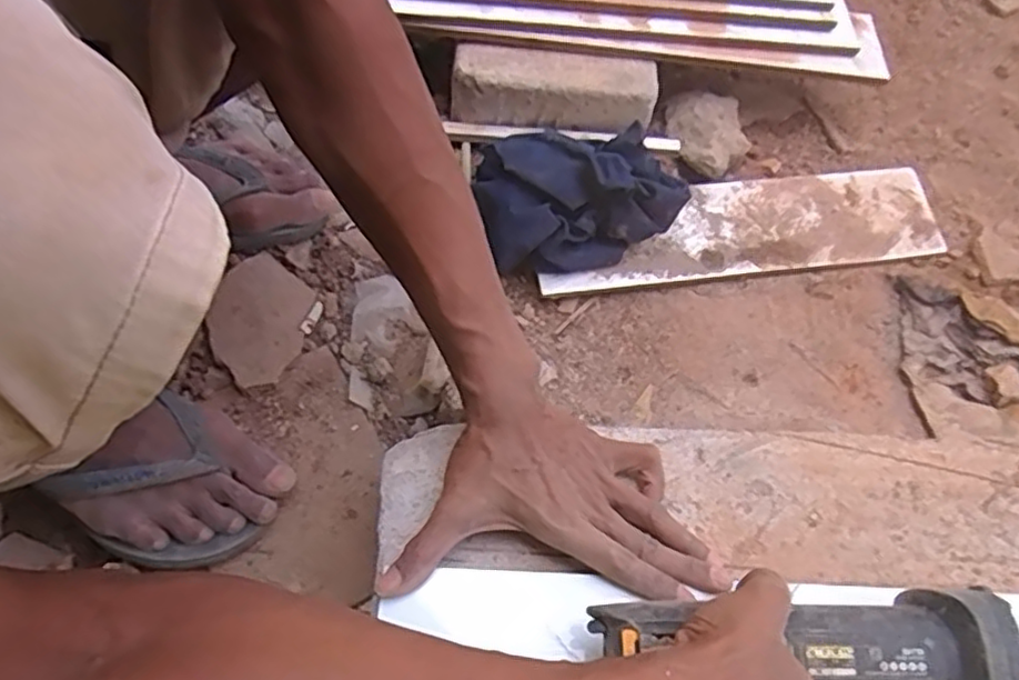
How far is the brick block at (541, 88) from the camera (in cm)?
65.2
